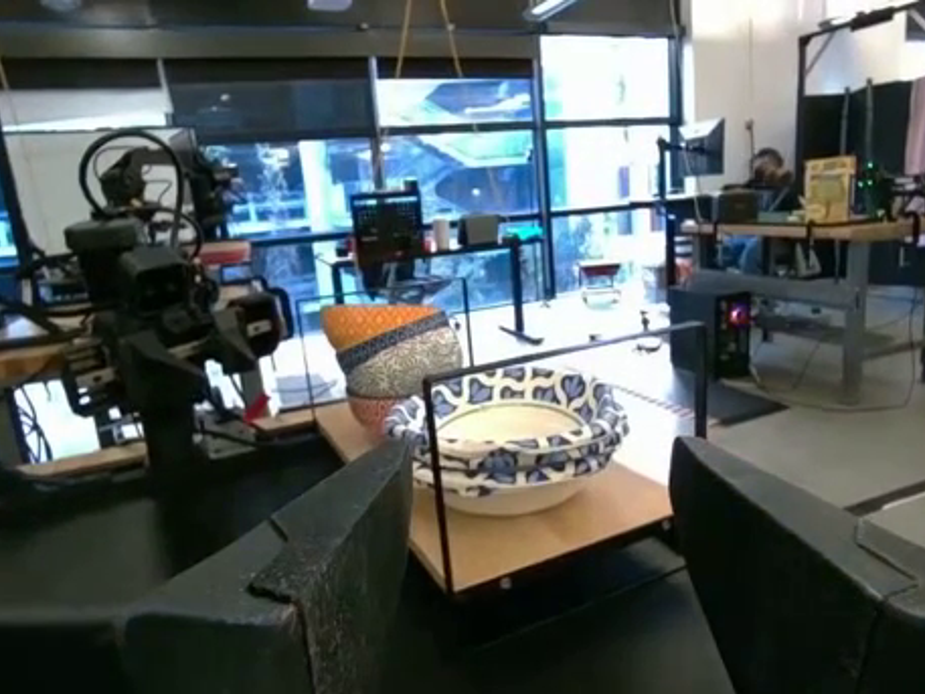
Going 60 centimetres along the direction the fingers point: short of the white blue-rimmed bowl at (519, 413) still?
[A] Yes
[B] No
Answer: [B] No
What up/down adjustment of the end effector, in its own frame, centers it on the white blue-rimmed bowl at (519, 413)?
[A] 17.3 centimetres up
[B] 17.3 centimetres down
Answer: [B] 17.3 centimetres down
